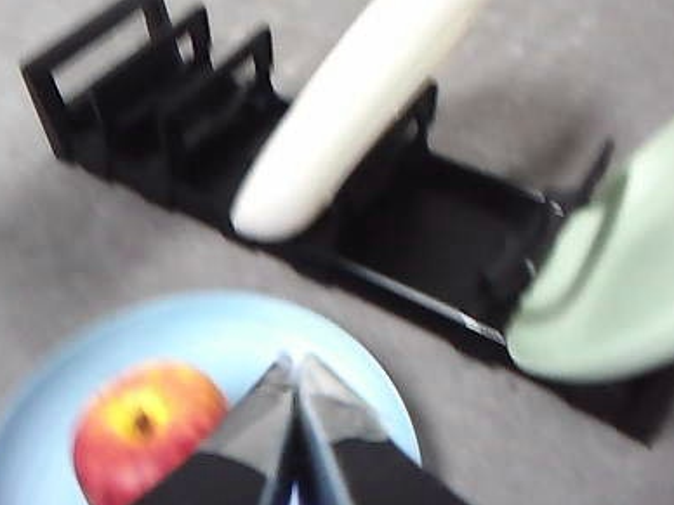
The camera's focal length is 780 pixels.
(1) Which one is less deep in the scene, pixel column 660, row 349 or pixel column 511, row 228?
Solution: Pixel column 660, row 349.
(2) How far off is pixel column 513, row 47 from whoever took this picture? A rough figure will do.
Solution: 0.59 meters.
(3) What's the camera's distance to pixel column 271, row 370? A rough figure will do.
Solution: 0.13 meters.
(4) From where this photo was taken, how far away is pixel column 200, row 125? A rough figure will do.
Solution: 0.51 meters.
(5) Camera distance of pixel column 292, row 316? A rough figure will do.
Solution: 0.40 meters.
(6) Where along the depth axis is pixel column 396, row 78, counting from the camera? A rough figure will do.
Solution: 0.32 meters.
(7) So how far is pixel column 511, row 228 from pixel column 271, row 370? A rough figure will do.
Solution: 0.36 meters.
